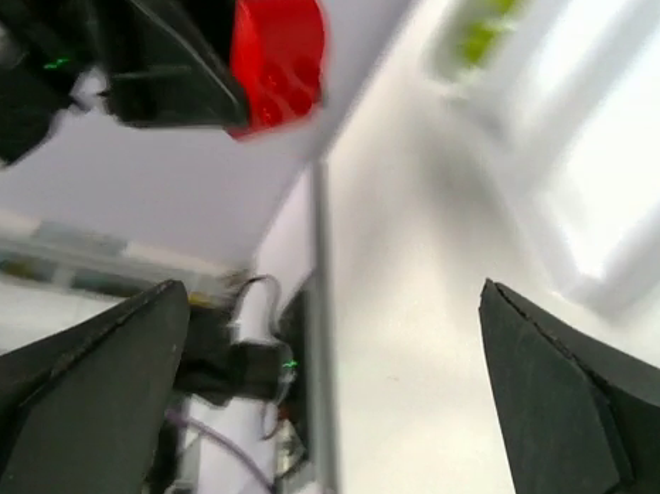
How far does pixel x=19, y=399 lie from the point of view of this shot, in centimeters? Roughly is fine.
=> 8 cm
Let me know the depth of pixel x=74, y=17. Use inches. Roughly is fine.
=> 12 in
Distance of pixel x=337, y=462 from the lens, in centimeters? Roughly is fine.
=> 46 cm
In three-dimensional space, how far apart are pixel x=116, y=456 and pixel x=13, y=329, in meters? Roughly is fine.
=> 0.45 m
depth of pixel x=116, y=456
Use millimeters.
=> 111 mm
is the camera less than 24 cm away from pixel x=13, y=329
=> no
